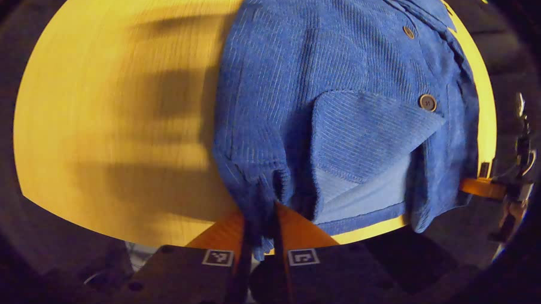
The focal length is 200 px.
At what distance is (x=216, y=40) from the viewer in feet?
0.459

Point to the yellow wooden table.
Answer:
(115, 99)

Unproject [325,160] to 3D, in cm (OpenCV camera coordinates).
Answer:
(4.7, 0.9, 15.9)

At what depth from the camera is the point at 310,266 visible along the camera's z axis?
6.7 cm

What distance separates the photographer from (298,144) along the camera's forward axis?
0.154 meters

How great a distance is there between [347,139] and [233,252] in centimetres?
13.6

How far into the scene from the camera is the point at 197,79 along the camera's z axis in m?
0.142

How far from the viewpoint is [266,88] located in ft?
0.464

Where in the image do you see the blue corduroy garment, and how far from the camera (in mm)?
(337,75), 151 mm

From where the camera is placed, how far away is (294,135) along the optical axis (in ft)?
0.502

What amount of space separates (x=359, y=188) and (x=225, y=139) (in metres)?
0.137

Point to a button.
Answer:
[426,102]

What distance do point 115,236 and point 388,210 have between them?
0.317 m

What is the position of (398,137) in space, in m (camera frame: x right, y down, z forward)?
(0.127, -0.014, 0.159)

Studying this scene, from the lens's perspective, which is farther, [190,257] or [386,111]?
[386,111]

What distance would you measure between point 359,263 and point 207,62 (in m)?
0.188

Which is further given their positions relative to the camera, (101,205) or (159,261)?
(101,205)

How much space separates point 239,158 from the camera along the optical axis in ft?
0.449

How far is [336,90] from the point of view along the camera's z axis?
0.501ft
